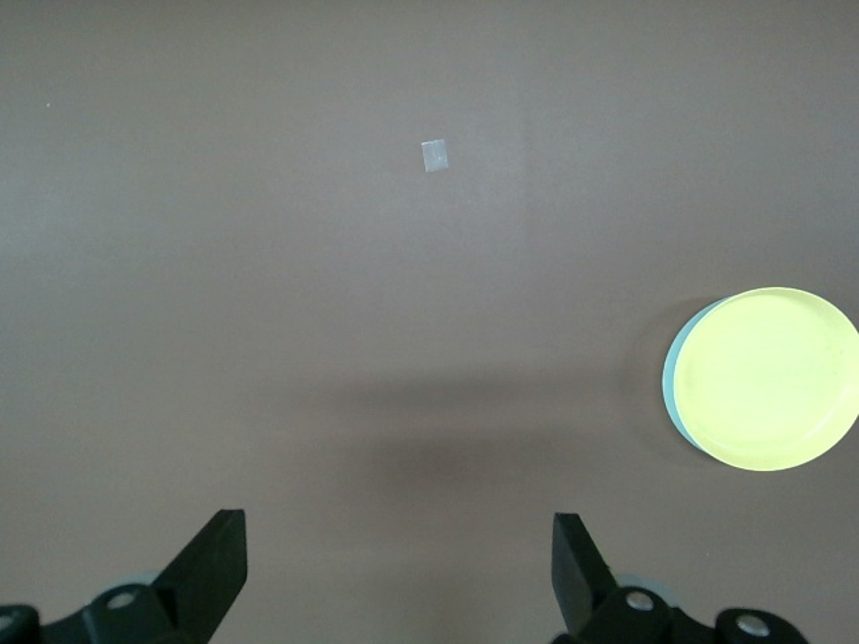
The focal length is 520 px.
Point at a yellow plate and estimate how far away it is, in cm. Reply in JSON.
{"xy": [768, 362], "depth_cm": 52.8}
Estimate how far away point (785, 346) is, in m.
0.524
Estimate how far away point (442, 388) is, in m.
0.565
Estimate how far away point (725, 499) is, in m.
0.565
